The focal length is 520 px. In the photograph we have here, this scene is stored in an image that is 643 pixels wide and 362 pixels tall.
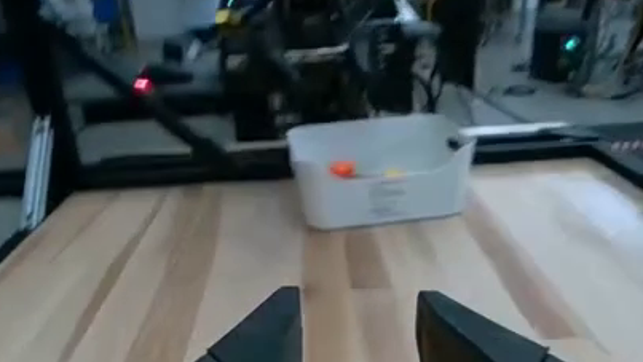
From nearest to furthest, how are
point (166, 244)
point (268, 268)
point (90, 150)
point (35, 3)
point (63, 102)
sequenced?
1. point (268, 268)
2. point (166, 244)
3. point (35, 3)
4. point (63, 102)
5. point (90, 150)

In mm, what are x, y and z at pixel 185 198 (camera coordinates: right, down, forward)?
(-178, 24, 677)

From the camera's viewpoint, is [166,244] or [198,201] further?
[198,201]

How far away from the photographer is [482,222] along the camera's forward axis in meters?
0.562

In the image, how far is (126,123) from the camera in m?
1.035

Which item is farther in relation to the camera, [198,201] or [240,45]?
[198,201]

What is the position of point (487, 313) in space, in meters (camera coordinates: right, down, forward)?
(0.132, 0.106, 0.408)

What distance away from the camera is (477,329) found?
0.083 m

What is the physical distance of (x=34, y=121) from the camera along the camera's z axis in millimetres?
673

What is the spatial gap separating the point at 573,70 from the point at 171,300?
4.891 meters

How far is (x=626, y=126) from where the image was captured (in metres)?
3.473

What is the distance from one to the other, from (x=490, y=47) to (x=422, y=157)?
518.6cm

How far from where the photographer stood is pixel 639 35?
434.3 cm

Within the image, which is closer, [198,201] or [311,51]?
[311,51]

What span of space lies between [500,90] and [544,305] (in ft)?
15.083

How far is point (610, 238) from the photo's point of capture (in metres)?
0.512

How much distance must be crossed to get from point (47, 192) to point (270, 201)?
283 mm

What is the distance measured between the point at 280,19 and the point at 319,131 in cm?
17.0

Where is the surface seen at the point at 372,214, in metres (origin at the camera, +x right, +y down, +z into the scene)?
(0.055, 0.037, 0.560)

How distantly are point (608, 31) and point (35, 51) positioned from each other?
4.902 m

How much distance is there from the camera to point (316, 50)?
53.2cm

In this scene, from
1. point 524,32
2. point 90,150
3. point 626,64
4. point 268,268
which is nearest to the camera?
point 268,268

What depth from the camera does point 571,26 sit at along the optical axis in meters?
4.549
